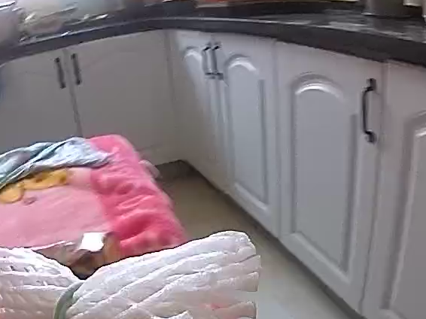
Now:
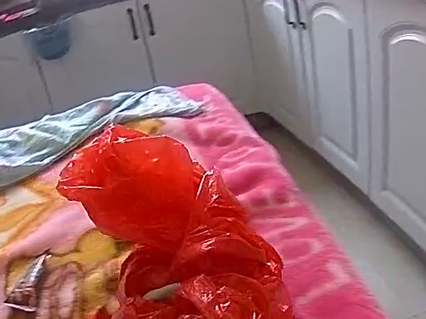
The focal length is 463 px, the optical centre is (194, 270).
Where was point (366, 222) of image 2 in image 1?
[278, 264]
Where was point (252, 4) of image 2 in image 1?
[174, 55]
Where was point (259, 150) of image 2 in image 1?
[152, 198]
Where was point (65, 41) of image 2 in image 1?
out of view
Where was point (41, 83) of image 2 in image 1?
out of view
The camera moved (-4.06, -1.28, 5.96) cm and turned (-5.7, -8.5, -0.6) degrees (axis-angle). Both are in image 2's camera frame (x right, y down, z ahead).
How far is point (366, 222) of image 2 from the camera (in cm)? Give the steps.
Match in image 1: (278, 264)
Lens distortion: too large to triangulate
Depth by eye ≈ 129.7 cm
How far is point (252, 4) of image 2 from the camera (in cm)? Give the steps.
Match in image 1: (174, 55)
Lens distortion: too large to triangulate
Depth by eye ≈ 154.7 cm
